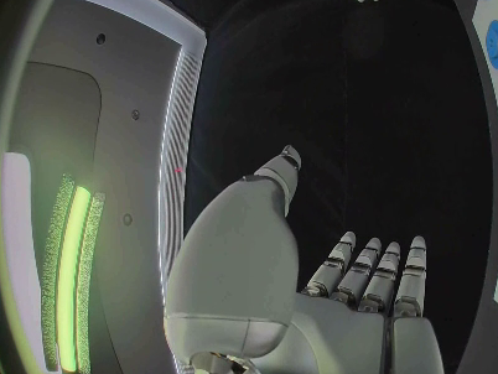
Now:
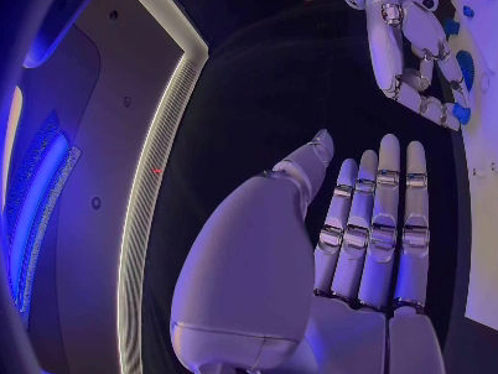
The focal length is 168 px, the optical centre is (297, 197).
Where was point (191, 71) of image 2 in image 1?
[192, 61]
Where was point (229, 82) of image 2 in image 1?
[235, 63]
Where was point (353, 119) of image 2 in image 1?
[376, 84]
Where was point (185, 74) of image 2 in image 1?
[187, 67]
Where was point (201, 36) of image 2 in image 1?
[195, 23]
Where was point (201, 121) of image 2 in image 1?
[214, 110]
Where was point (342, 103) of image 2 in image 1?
[361, 67]
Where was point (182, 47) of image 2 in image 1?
[178, 41]
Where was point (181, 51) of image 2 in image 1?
[178, 45]
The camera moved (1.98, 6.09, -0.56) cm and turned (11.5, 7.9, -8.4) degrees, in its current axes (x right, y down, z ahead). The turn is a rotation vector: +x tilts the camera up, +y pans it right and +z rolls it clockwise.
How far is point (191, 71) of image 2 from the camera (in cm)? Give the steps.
Match in image 1: (192, 61)
Lens distortion: too large to triangulate
Estimated depth ≈ 123.8 cm
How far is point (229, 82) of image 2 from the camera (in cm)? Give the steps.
Match in image 1: (235, 63)
Lens distortion: too large to triangulate
Estimated depth ≈ 95.8 cm
